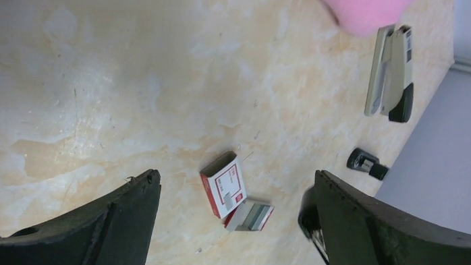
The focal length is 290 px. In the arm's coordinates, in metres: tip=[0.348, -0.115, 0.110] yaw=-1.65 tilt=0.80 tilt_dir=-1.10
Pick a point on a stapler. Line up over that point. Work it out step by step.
Stapler: pixel (390, 92)
Where the gripper would land: (149, 119)
Error right in the image ≈ 0.366 m
Error up in the image ≈ -0.051 m (measured in the arm's xy plane; from this camera angle, the point appears above the landing spot)
Image right, in the arm's axes = (cos(yaw), sin(yaw)) = (cos(-1.65), sin(-1.65)) = (-0.079, -0.997)
Image up, in the arm's axes = (-sin(yaw), cos(yaw)) = (0.997, -0.079)
Move = error right × image right + error up × image up = 0.366 × (-0.079, -0.997) + (-0.051) × (0.997, -0.079) = (-0.080, -0.361) m
Target = tip + move = (0.348, -0.115) + (-0.080, -0.361) = (0.268, -0.476) m
Distance to move = √((-0.080)² + (-0.361)²) = 0.370 m
Lined up before moving (within 0.02 m)? 0.370 ≥ 0.02, so no
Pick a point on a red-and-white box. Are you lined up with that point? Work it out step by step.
Red-and-white box: pixel (220, 174)
Where the gripper would land: (149, 119)
Error right in the image ≈ 0.058 m
Error up in the image ≈ -0.071 m
Image right, in the arm's axes = (cos(yaw), sin(yaw)) = (cos(-1.65), sin(-1.65)) = (-0.079, -0.997)
Image up, in the arm's axes = (-sin(yaw), cos(yaw)) = (0.997, -0.079)
Move = error right × image right + error up × image up = 0.058 × (-0.079, -0.997) + (-0.071) × (0.997, -0.079) = (-0.075, -0.052) m
Target = tip + move = (0.348, -0.115) + (-0.075, -0.052) = (0.273, -0.167) m
Distance to move = √((-0.075)² + (-0.052)²) = 0.091 m
Lined up (within 0.02 m)? 0.091 ≥ 0.02, so no
